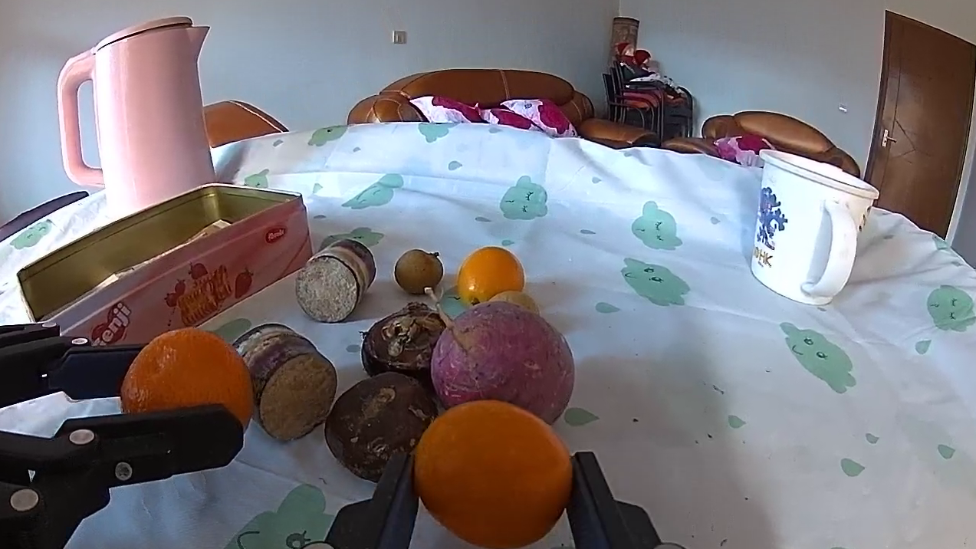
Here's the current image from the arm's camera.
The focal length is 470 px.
The vertical direction in the picture that takes the mandarin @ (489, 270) to the orange @ (493, 471) is down.
Along the camera's depth axis, the mandarin relative to the orange @ (493, 471) is farther.
